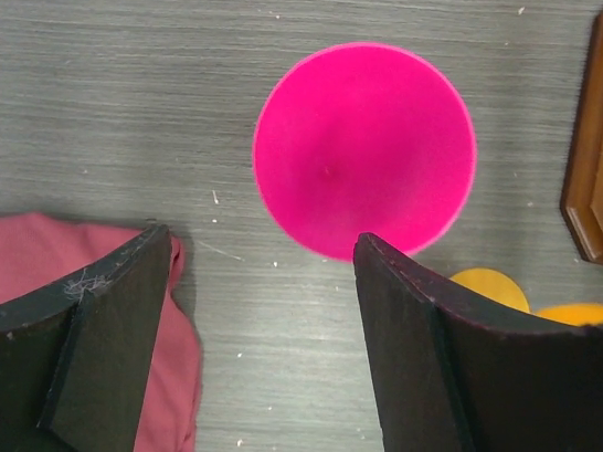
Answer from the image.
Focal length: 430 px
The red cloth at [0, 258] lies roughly 0.24 m from the fingertips.
